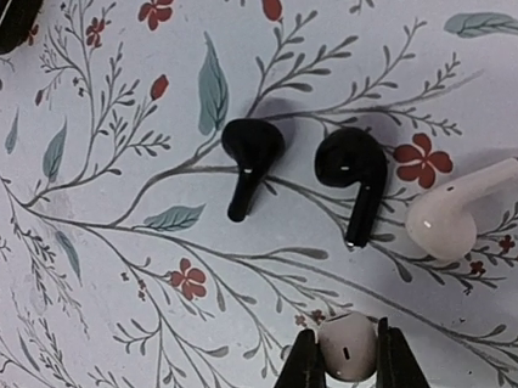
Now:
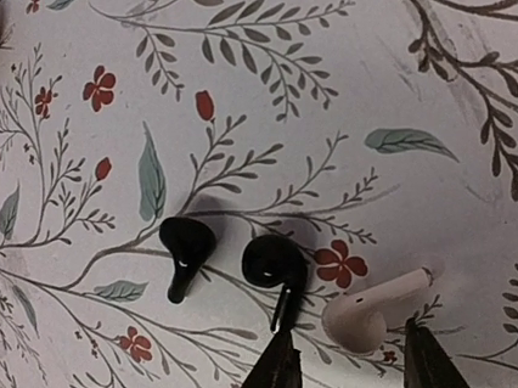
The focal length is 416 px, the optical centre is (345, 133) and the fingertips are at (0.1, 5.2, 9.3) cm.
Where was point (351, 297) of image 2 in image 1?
[440, 188]
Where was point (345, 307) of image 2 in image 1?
[434, 200]
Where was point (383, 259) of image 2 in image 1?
[469, 152]
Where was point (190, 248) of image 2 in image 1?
[255, 152]
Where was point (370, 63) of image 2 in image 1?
out of view
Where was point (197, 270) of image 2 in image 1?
[261, 180]
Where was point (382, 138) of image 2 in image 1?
[462, 22]
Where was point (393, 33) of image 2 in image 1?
out of view
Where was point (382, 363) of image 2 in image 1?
[468, 276]
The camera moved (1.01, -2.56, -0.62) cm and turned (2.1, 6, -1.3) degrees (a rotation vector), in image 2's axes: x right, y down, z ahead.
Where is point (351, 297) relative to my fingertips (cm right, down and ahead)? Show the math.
In image 1: (440, 188)
Lens distortion: too large to triangulate
Depth by eye ≈ 10.2 cm
Right of the camera ≈ 0.1 cm
Down from the camera ≈ 4.2 cm
From the fingertips = (right, down, depth) − fingertips = (0.1, 4.2, 10.2) − (0.1, 5.2, 9.3) = (0.0, -1.0, 0.9) cm
Between the fingers? maybe
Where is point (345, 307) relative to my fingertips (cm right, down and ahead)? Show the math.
In image 1: (434, 200)
Lens distortion: too large to triangulate
Depth by eye ≈ 10.2 cm
Right of the camera ≈ 0.0 cm
Down from the camera ≈ 4.5 cm
From the fingertips = (right, down, depth) − fingertips = (0.0, 4.5, 10.2) − (0.1, 5.2, 9.3) = (-0.1, -0.7, 0.9) cm
Between the fingers? maybe
